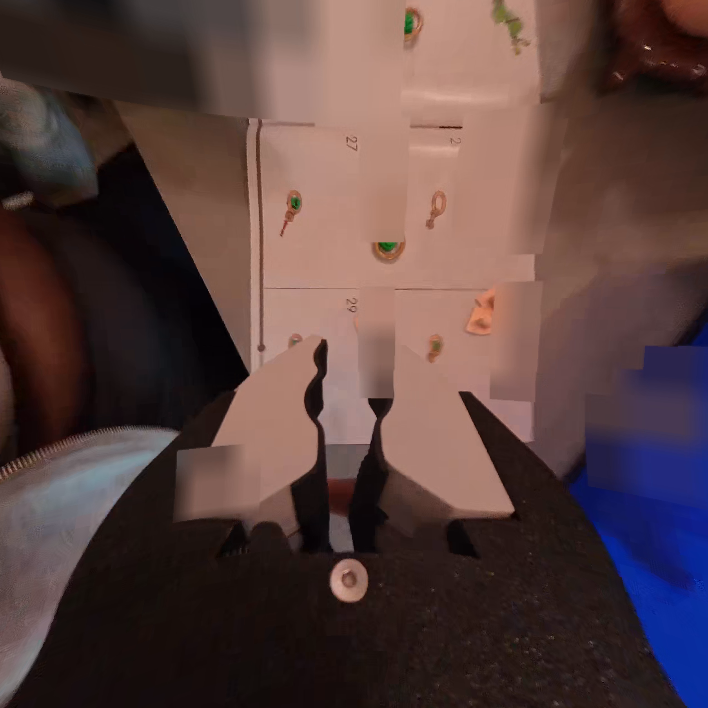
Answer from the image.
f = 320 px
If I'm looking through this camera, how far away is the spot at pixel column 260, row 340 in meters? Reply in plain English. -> I'd say 0.197 metres.
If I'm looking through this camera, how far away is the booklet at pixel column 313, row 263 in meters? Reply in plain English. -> I'd say 0.198 metres.
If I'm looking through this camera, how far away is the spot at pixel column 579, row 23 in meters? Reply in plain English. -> I'd say 0.205 metres.
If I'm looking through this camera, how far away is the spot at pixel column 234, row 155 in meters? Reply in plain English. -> I'd say 0.197 metres.
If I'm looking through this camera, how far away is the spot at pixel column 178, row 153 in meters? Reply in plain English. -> I'd say 0.196 metres.
